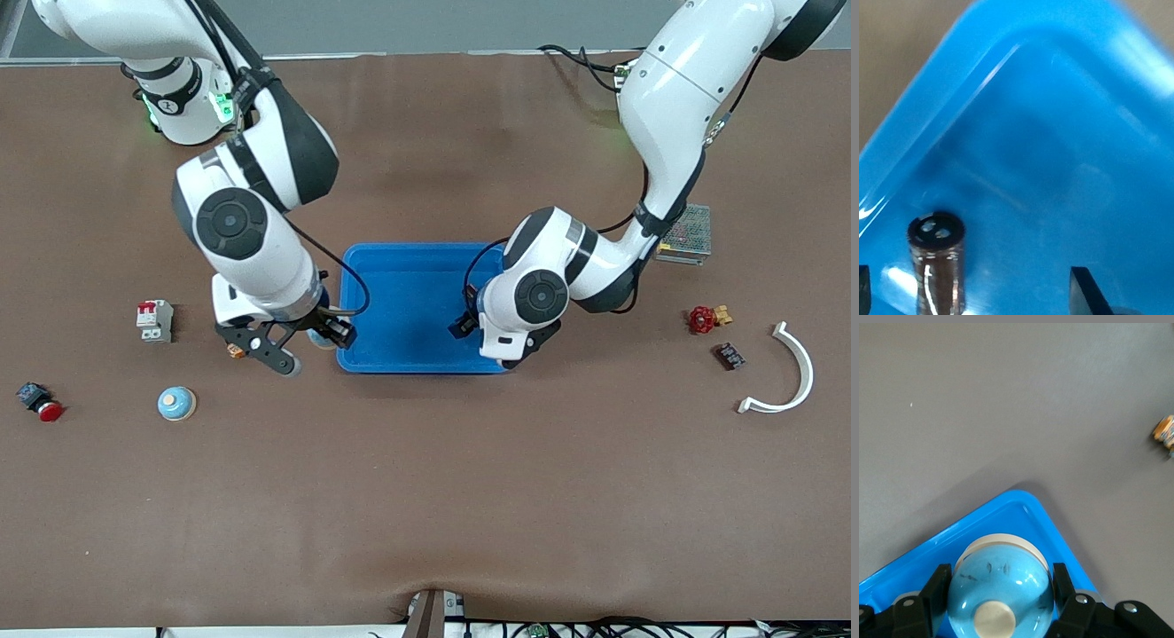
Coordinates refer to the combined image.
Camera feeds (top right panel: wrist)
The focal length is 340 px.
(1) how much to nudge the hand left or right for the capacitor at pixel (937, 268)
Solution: Approximately 0.6 inches left.
